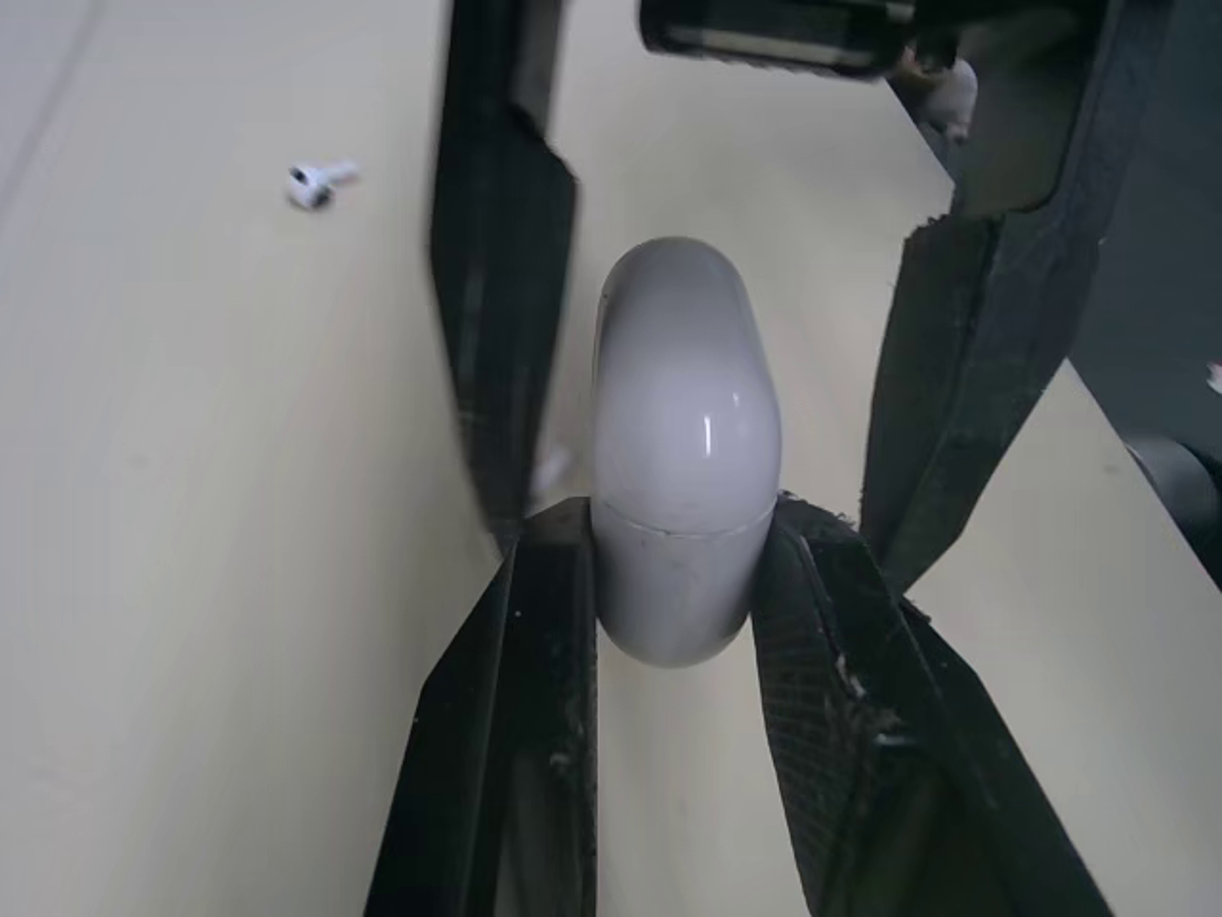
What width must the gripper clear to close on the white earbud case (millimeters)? 20 millimetres.
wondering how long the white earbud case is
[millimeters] 52 millimetres.
